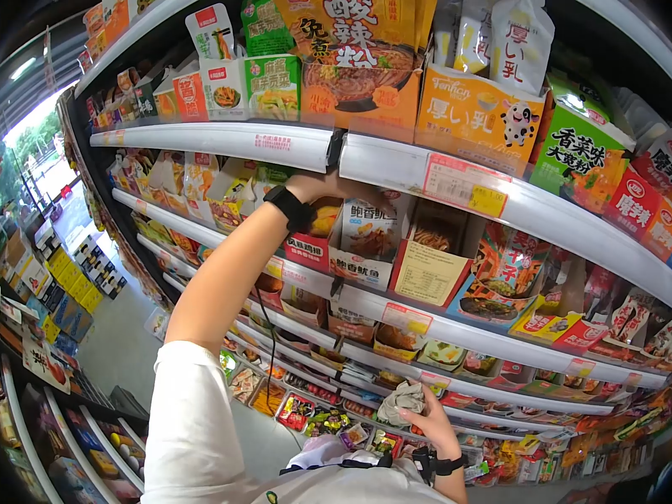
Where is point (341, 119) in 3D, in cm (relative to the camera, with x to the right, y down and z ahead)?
(0.4, -11.8, 20.9)

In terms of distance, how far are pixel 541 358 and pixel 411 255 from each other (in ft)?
0.94

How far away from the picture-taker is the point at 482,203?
0.18 meters

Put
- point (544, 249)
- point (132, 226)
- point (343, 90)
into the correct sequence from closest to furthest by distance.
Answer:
point (343, 90) → point (544, 249) → point (132, 226)

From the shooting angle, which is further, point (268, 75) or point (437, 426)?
point (437, 426)

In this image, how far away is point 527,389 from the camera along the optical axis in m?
0.40

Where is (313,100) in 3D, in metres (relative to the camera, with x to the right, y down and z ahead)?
(-0.021, -0.138, 0.206)

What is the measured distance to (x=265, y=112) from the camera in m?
0.24

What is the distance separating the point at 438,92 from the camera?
158mm

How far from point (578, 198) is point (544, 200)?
3.9 cm

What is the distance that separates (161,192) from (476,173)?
0.59 meters

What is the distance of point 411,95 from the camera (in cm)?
17.1

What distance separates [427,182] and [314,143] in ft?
0.35

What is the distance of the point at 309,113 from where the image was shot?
0.22 metres

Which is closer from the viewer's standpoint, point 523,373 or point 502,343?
point 502,343

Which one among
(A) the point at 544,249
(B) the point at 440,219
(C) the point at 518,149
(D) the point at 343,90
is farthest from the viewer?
(B) the point at 440,219

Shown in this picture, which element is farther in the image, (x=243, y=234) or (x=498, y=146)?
(x=243, y=234)

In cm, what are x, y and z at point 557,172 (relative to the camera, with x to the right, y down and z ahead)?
(18.1, -6.6, 14.5)

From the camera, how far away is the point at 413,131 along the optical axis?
19.6 cm

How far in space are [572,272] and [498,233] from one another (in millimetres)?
164

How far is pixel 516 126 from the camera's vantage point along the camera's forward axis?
0.14 m

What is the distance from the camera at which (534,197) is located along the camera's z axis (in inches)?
6.33

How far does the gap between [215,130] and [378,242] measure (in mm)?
272
